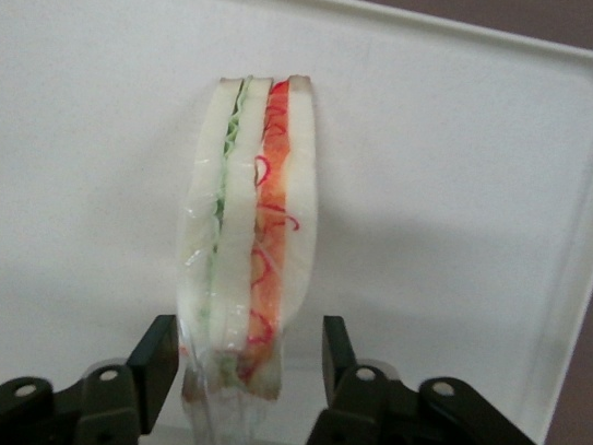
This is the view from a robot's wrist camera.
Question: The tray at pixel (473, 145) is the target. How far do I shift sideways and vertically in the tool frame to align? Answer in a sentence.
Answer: The gripper should go 11.4 cm right and 6.9 cm up.

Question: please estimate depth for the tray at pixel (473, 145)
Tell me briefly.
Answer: Roughly 22.6 cm.

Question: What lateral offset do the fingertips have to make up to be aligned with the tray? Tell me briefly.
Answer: 11.4 cm right.

